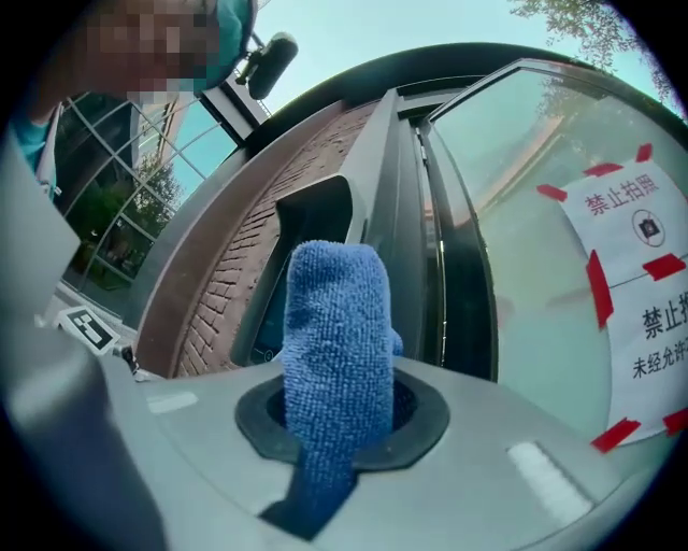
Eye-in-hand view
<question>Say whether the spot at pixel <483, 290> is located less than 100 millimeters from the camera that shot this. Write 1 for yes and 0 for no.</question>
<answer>0</answer>
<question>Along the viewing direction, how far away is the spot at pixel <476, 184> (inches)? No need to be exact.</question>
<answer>13 inches</answer>
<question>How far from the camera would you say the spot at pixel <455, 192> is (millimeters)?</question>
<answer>371 millimeters</answer>
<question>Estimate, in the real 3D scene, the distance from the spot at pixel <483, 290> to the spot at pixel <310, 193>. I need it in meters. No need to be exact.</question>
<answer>0.32 meters</answer>
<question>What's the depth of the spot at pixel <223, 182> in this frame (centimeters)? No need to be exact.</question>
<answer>321 centimeters</answer>
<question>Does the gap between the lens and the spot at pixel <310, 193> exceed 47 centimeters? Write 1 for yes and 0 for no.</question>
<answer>0</answer>
